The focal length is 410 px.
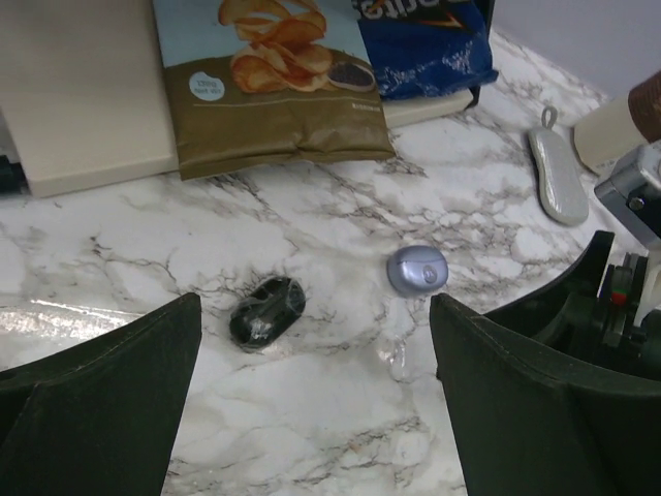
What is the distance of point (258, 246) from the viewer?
0.344 m

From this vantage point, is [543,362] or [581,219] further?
[581,219]

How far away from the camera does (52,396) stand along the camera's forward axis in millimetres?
70

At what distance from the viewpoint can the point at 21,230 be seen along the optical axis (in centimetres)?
26.9

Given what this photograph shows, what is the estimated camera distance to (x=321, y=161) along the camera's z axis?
347 mm

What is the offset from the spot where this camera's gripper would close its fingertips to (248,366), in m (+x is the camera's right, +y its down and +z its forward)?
(-0.059, 0.068, 0.160)

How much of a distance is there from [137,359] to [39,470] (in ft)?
0.112

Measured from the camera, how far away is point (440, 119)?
0.507m

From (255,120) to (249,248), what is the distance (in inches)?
4.09

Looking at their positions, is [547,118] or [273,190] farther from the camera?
[547,118]

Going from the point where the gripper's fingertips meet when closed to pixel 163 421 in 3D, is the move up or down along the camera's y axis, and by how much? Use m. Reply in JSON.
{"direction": "down", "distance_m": 0.030}

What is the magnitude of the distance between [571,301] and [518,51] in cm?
61.0

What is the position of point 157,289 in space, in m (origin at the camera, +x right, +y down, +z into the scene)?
(-0.130, 0.027, 0.297)

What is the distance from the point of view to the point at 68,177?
26.8 cm

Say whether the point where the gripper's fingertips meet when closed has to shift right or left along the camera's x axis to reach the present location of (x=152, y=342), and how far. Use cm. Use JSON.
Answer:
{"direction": "left", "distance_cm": 4.2}

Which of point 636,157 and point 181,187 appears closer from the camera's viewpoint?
point 636,157

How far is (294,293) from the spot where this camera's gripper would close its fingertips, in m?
0.172

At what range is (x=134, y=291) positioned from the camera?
0.289 m

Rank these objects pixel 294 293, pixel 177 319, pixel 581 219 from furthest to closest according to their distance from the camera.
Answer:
pixel 581 219 > pixel 294 293 > pixel 177 319

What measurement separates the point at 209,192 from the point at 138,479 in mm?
266

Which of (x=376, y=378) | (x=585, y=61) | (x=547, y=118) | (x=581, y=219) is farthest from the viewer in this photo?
(x=585, y=61)

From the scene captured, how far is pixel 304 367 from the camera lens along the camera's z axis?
0.329 meters

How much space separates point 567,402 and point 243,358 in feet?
0.899

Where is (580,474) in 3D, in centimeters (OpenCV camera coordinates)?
(3.9, 3.5, 6.4)

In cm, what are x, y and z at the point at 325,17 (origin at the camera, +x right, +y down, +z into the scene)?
(-0.7, -21.4, 36.5)

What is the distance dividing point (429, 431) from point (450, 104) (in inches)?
14.07

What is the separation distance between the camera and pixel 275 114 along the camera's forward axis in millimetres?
330
